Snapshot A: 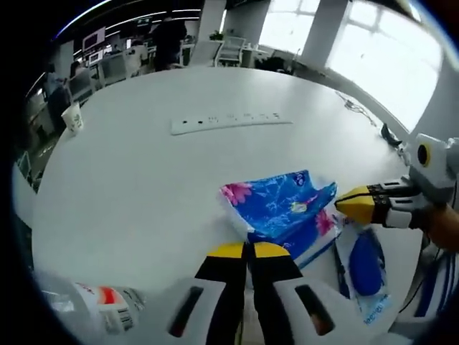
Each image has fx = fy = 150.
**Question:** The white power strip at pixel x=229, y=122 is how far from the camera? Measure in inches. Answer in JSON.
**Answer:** {"value_in": 12.3}

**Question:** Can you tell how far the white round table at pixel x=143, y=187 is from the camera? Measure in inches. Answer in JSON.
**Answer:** {"value_in": 7.3}

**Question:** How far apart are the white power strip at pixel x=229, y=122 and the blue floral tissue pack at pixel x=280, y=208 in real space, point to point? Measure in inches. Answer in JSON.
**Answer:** {"value_in": 9.2}

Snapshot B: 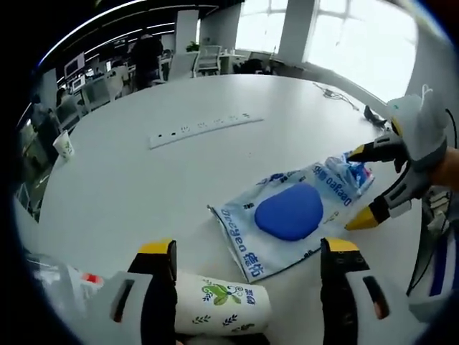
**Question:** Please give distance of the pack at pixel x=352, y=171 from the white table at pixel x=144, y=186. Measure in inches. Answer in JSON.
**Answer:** {"value_in": 15.2}

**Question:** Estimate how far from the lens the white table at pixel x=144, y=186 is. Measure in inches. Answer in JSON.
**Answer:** {"value_in": 8.3}

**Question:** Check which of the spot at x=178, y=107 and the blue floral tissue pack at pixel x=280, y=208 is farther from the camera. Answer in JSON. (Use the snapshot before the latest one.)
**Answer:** {"value": "spot at x=178, y=107"}

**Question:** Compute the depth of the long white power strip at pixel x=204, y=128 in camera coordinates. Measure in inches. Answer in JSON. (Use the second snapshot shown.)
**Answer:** {"value_in": 13.1}

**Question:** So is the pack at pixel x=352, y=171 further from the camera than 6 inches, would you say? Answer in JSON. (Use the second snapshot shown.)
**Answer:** {"value": true}

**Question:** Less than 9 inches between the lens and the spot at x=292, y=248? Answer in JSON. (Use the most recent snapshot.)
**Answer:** {"value": true}

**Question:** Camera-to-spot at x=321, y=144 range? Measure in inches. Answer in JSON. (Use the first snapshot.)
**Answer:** {"value_in": 13.3}

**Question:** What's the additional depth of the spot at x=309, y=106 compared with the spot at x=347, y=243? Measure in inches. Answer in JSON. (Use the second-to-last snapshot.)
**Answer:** {"value_in": 12.6}

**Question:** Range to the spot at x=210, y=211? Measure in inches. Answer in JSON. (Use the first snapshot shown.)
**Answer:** {"value_in": 7.3}

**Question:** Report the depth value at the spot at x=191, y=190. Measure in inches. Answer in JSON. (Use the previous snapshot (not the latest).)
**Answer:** {"value_in": 7.8}

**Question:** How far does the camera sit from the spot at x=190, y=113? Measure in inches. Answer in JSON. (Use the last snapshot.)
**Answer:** {"value_in": 15.1}

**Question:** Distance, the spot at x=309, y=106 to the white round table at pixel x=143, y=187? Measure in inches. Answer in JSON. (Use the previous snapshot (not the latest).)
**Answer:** {"value_in": 22.5}

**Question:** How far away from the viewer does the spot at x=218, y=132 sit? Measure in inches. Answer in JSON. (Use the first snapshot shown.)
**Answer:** {"value_in": 11.2}

